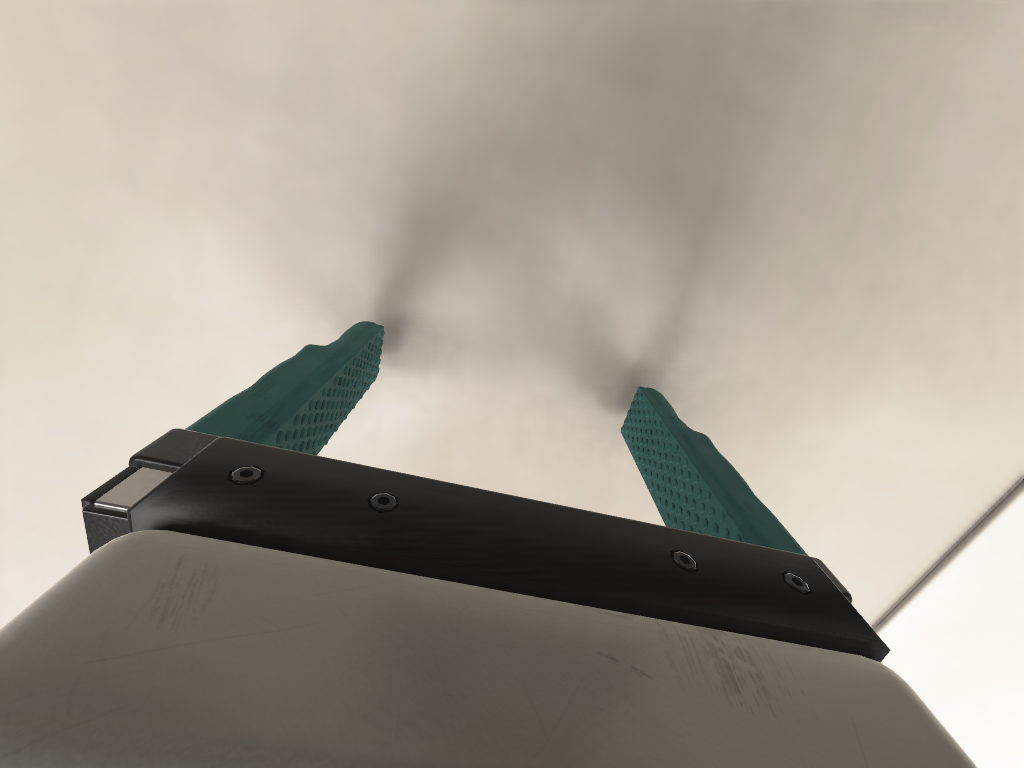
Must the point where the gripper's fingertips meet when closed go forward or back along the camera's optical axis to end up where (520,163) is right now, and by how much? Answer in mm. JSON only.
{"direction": "back", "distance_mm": 23}

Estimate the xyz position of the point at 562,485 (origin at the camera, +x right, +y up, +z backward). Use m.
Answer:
(0.026, -0.053, -0.221)

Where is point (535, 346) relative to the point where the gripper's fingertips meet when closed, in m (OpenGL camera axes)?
(0.012, 0.016, -0.006)

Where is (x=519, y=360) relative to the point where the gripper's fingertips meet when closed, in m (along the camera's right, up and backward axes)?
(0.005, 0.010, -0.008)

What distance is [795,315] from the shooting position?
18.6cm

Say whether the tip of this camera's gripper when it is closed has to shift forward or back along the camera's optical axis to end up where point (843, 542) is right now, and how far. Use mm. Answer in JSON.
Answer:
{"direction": "forward", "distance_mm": 50}

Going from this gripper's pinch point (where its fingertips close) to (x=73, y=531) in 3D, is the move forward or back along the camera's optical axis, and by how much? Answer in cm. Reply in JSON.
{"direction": "forward", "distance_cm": 4.6}

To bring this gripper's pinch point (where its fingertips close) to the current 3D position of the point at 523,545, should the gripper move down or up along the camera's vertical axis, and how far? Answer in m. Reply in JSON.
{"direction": "down", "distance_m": 0.026}

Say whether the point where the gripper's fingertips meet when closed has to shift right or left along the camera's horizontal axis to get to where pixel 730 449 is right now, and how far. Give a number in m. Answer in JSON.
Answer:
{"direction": "right", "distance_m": 0.111}

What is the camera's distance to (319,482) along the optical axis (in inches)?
2.63

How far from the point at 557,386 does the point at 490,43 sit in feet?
0.437

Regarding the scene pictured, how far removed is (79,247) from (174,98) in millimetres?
75

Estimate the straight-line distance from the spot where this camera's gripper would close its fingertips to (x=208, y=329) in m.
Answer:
0.135

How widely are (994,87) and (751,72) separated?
0.089 m

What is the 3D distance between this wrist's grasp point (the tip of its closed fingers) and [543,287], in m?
0.043

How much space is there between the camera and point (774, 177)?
165 mm

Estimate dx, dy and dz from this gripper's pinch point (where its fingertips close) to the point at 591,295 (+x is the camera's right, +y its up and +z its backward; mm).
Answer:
(36, 37, 3)

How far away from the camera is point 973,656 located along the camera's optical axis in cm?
26.6

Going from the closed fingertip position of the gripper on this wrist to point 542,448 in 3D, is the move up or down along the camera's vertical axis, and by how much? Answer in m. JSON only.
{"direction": "down", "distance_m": 0.033}

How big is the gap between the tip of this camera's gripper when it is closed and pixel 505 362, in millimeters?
12
